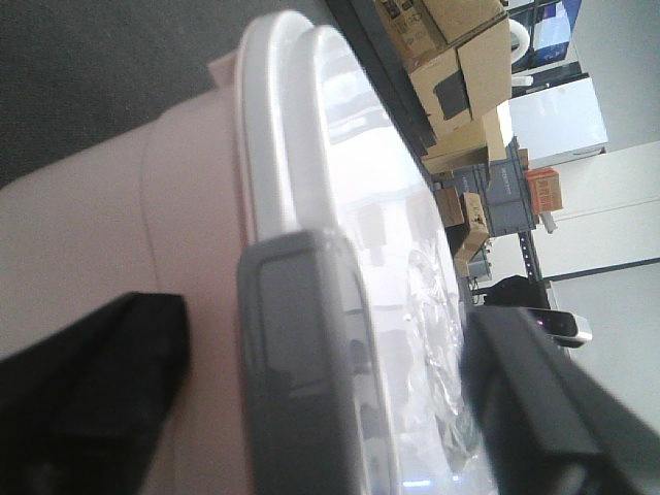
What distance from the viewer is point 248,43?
0.119m

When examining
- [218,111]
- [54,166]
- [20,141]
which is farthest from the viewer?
[20,141]

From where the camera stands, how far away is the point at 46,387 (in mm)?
75

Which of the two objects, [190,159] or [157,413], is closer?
[157,413]

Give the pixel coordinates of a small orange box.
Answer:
[543,187]

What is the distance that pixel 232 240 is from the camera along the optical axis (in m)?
0.107

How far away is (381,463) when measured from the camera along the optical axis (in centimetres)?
11.4

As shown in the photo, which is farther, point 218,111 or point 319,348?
point 218,111

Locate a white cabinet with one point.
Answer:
(557,119)

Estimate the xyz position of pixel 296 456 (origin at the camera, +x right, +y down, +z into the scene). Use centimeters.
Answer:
(-0.3, 3.5, 7.6)

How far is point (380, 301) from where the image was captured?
146 millimetres

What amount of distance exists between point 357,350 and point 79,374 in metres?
0.050

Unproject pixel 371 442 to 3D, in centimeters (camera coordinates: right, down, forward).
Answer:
(1.2, 4.8, 11.2)

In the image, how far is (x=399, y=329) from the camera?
0.158 meters

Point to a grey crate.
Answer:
(504, 191)

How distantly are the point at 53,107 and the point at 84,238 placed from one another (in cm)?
16.1

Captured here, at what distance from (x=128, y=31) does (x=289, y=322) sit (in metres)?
0.320

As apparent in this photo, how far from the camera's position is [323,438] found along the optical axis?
7.7 centimetres

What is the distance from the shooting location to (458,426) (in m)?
0.183

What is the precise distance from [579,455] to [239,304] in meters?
0.054
